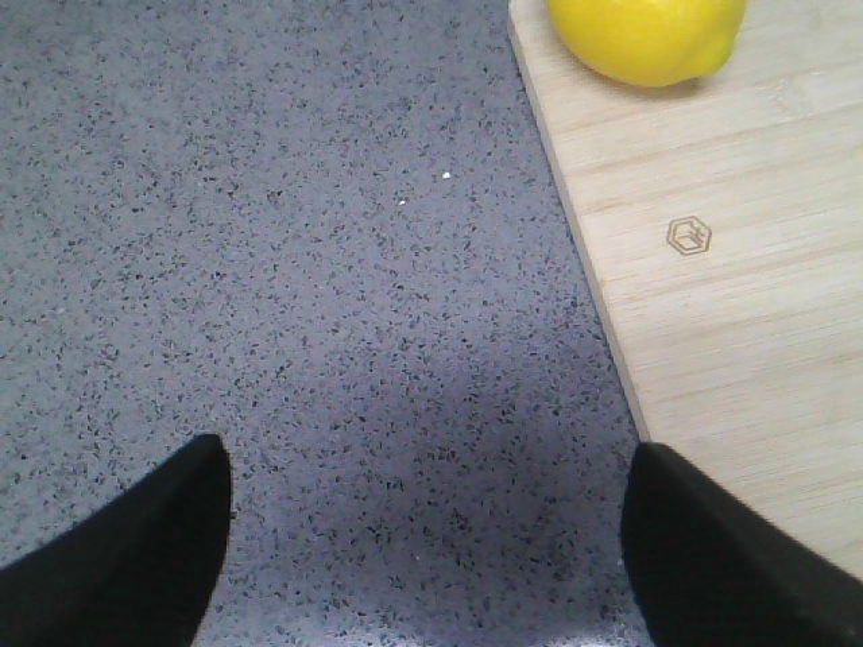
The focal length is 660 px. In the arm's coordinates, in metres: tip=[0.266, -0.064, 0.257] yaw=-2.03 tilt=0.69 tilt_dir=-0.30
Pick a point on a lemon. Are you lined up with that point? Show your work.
Lemon: at (654, 43)
Going straight down, the gripper lands at: (466, 506)
Error right in the image ≈ 0.070 m
Error up in the image ≈ 0.164 m
Image right, in the arm's axes = (cos(yaw), sin(yaw)) = (cos(-2.03), sin(-2.03)) = (-0.443, -0.896)
Image up, in the arm's axes = (-sin(yaw), cos(yaw)) = (0.896, -0.443)
Move = error right * image right + error up * image up = 0.070 * (-0.443, -0.896) + 0.164 * (0.896, -0.443) = (0.116, -0.135) m
Goal = tip + move = (0.266, -0.064) + (0.116, -0.135) = (0.382, -0.199) m
Length of the move = sqrt(0.116^2 + (-0.135)^2) = 0.178 m
Lined up (within 0.02 m)? 0.178 >= 0.02, so no
